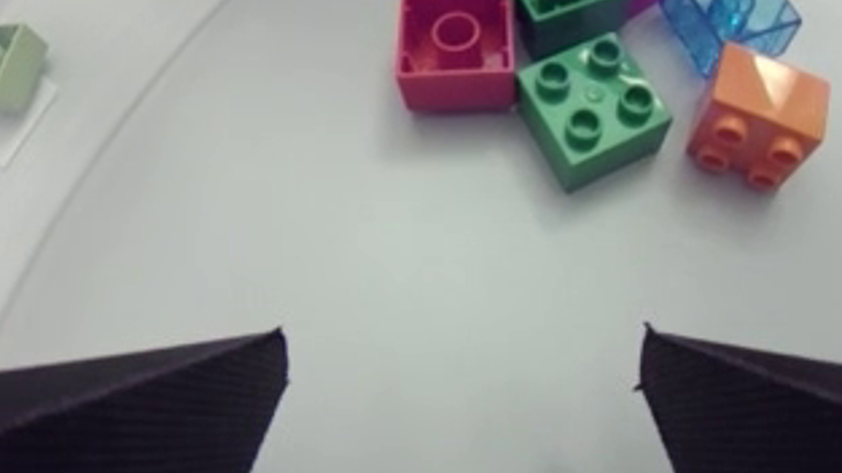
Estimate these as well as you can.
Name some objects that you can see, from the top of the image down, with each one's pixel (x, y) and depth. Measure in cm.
green toy brick: [590, 111]; 15.2 cm
orange toy brick: [762, 119]; 13.8 cm

